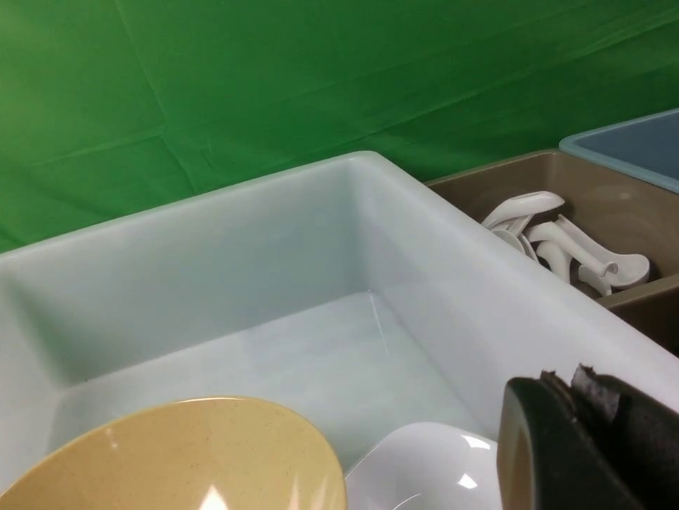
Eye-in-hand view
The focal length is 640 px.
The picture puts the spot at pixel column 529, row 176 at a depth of 70 centimeters.
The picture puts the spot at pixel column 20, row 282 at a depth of 57 centimeters.
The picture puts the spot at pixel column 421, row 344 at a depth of 56 centimeters.
